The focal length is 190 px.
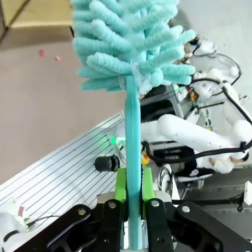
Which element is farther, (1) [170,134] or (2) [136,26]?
(1) [170,134]

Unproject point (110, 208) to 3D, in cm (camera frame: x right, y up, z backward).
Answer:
(-0.9, -4.6, -9.9)

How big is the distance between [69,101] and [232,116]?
2.422 feet

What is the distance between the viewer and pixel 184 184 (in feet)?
11.077

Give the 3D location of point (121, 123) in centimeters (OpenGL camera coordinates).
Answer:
(-2.9, 1.7, -113.3)

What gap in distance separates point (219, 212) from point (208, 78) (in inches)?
109.68

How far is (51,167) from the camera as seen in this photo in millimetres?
744

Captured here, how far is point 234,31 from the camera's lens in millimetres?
2685

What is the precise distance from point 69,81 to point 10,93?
257 millimetres

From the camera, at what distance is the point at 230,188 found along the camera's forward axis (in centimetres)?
320.4

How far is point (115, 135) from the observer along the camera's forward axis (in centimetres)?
108.5

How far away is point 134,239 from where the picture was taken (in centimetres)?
12.2

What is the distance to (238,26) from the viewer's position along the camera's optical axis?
2612mm

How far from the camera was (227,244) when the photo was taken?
0.066 meters

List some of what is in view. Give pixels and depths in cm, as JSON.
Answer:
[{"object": "teal fluffy duster", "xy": [129, 42], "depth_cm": 11.3}]

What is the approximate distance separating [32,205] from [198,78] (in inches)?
39.86

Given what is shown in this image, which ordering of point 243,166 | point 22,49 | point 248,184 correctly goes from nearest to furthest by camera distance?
point 248,184
point 22,49
point 243,166

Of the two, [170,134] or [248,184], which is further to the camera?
[170,134]
